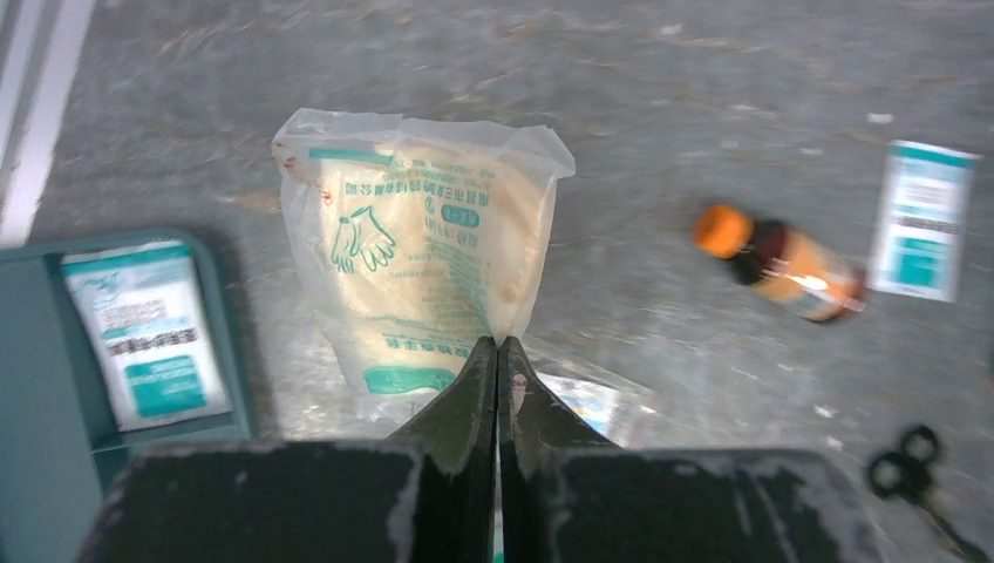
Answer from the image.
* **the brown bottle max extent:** 10.9cm
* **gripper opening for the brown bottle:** 4.1cm
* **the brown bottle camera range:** 28.9cm
